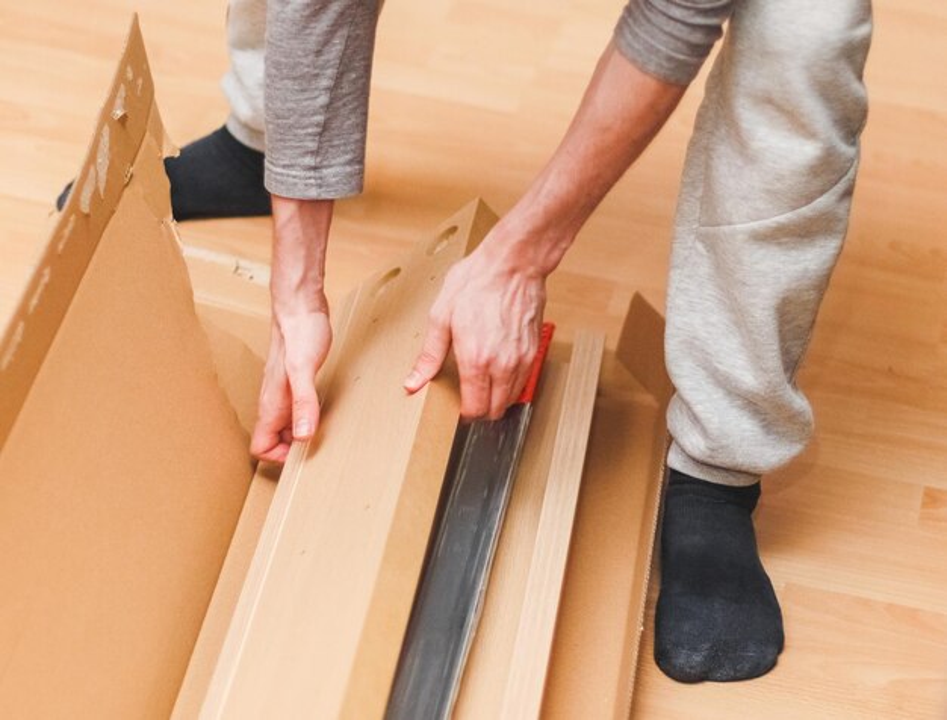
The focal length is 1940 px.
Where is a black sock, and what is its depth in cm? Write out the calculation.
Pixel: (713, 586)
Edges: (702, 480), (722, 681)
Apparent span = sqrt((722 - 702)^2 + (681 - 480)^2) = 202 px
Physical span: about 19.0 cm
Distance = focal length * physical span / apparent span = 1940 * 19.0 / 202 = 182.5 cm
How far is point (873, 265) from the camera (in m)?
2.186
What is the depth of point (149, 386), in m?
1.636
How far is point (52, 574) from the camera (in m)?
1.498
